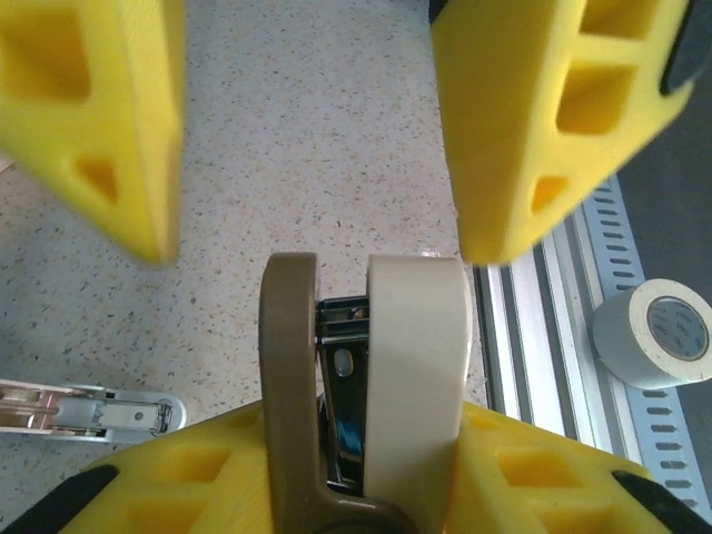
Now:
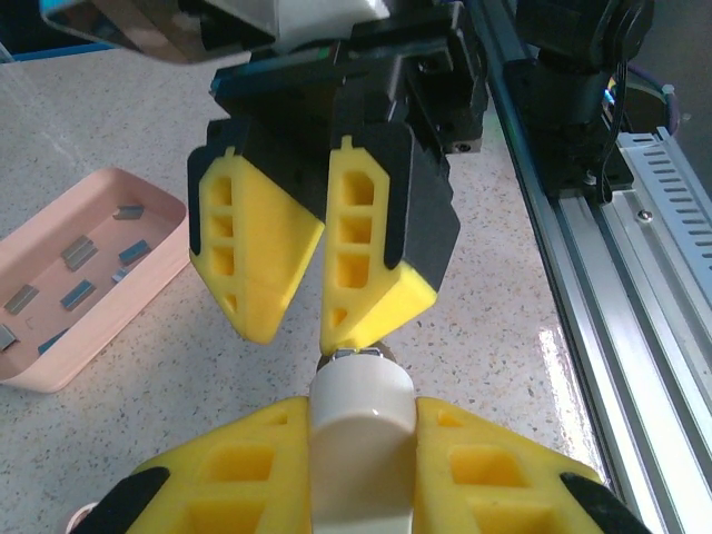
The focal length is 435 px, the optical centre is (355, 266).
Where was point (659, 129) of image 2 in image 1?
hidden
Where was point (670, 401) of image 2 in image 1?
[545, 318]
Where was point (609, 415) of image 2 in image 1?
[496, 326]
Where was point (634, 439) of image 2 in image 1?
[512, 348]
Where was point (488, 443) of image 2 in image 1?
on the gripper
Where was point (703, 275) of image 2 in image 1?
[592, 216]
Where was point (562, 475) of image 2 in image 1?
on the gripper
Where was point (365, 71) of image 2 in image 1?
out of view
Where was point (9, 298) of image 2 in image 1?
out of view
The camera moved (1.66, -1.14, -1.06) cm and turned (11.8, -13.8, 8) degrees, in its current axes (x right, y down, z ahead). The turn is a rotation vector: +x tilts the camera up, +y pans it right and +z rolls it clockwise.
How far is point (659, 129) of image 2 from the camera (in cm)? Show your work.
Match in image 1: hidden, so can't triangulate
Estimated depth: about 39.2 cm
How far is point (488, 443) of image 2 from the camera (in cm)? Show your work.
Match in image 1: it moves with the camera, so can't triangulate
Estimated depth: about 7.0 cm
